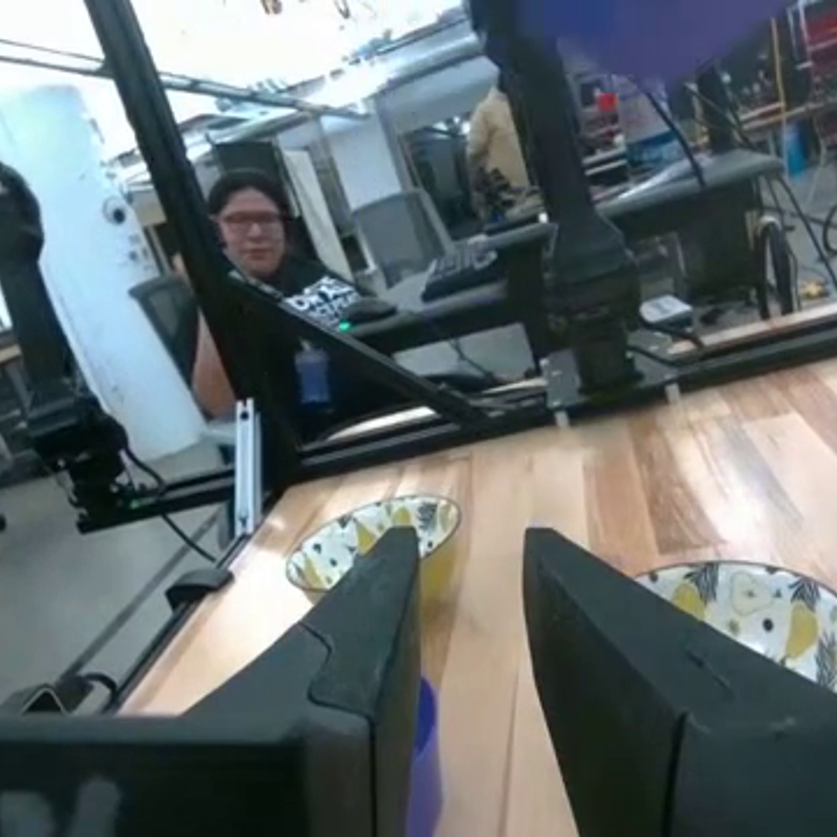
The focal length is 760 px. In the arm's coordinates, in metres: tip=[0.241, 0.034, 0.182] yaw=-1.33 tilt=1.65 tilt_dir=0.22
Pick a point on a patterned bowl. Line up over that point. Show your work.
Patterned bowl: at (754, 601)
Spot straight below the gripper: below the image
Error right in the image ≈ 0.113 m
Error up in the image ≈ 0.199 m
Image right, in the arm's axes = (cos(yaw), sin(yaw)) = (cos(-1.33), sin(-1.33)) = (0.238, -0.971)
Image up, in the arm's axes = (-sin(yaw), cos(yaw)) = (0.971, 0.238)
Move = error right × image right + error up × image up = 0.113 × (0.238, -0.971) + 0.199 × (0.971, 0.238) = (0.220, -0.062) m
New position = tip + move = (0.241, 0.034) + (0.220, -0.062) = (0.461, -0.028) m
Distance to move = √(0.220² + (-0.062)²) = 0.229 m
Lined up to begin with (within 0.02 m)? 0.229 ≥ 0.02, so no
